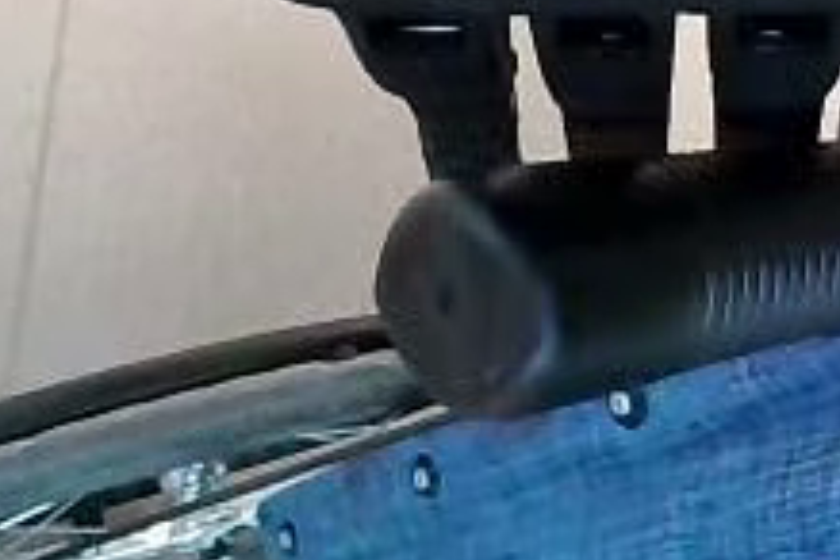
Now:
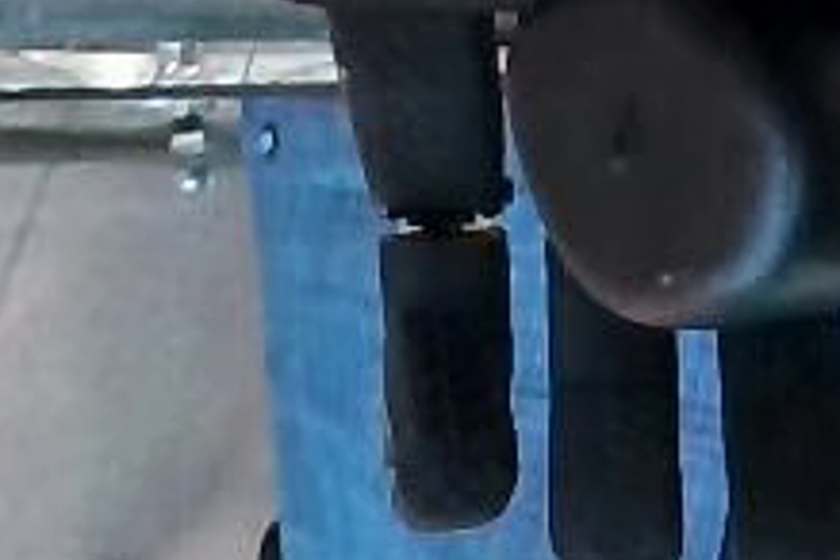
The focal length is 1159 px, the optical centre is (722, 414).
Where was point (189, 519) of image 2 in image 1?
out of view
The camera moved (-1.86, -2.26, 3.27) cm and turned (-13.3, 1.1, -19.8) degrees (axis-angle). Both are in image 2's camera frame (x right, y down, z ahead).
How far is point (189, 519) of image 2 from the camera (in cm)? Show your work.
Same point in image 1: out of view, so can't triangulate
Depth by eye: about 71.8 cm
